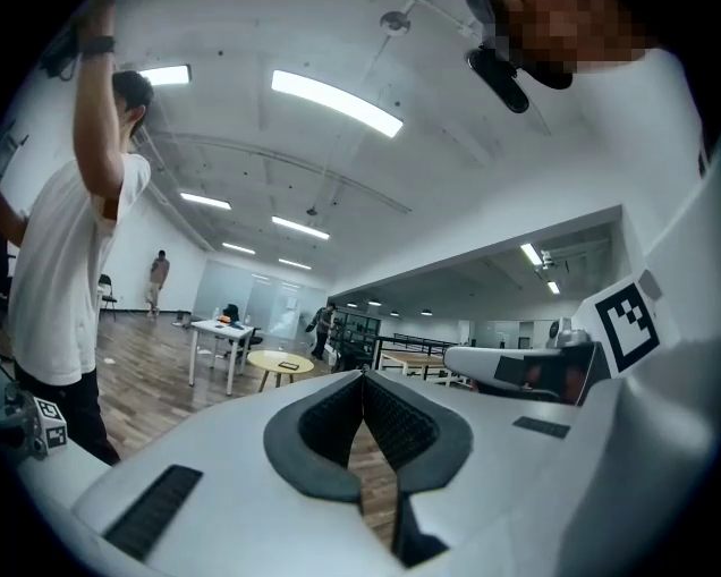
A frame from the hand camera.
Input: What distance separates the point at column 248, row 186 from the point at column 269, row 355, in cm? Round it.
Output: approx. 399 centimetres
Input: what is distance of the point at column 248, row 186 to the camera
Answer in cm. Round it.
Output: approx. 330 centimetres
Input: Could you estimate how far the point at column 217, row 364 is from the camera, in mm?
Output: approx. 2281 millimetres
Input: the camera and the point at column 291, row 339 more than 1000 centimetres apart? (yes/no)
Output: no
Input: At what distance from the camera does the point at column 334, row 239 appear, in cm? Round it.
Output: approx. 550 centimetres
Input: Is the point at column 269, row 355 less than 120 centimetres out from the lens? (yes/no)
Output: no
